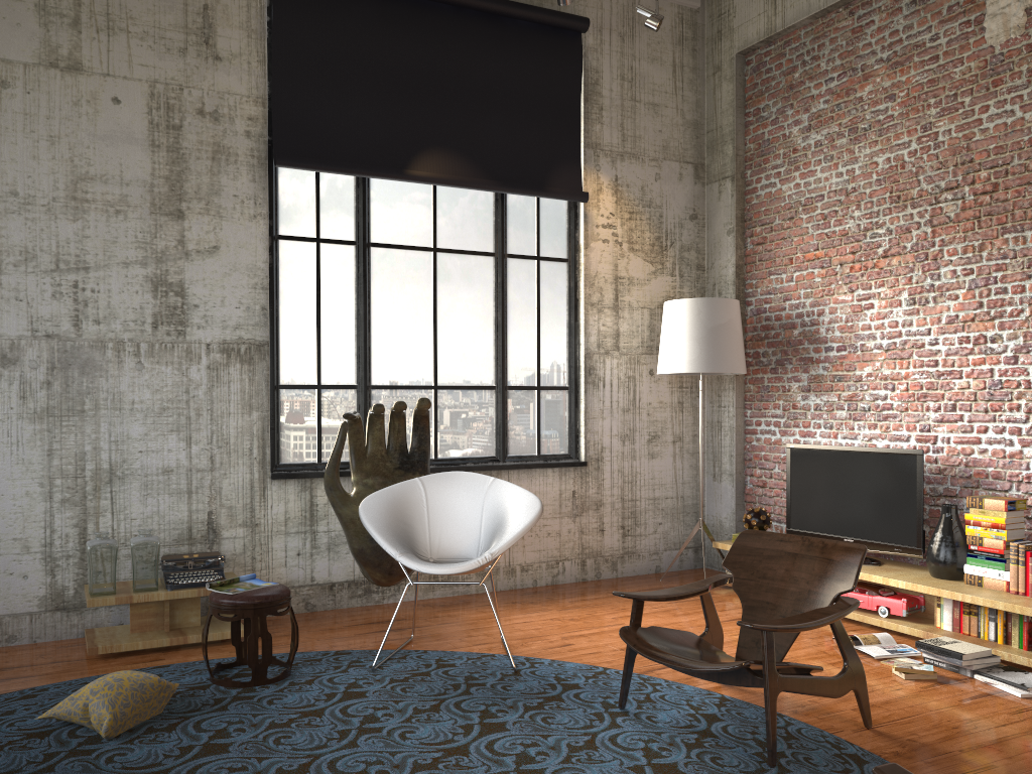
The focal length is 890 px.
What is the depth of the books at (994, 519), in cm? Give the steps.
Endpoints: (964, 517), (1024, 519)
Actual size ≈ 35.5 cm
Size in pixels = √((1024 − 964)² + (519 − 517)²) = 60 px
Depth = focal length × actual size / size in pixels = 890 × 35.5 / 60 = 526.6 cm
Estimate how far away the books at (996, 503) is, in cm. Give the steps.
Endpoints: (965, 501), (1026, 506)
Actual size ≈ 36.0 cm
Size in pixels = √((1026 − 965)² + (506 − 501)²) = 61 px
Depth = focal length × actual size / size in pixels = 890 × 36.0 / 61 = 525.2 cm
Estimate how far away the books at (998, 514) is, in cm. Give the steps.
Endpoints: (964, 512), (1025, 514)
Actual size ≈ 35.8 cm
Size in pixels = √((1025 − 964)² + (514 − 512)²) = 61 px
Depth = focal length × actual size / size in pixels = 890 × 35.8 / 61 = 522.3 cm
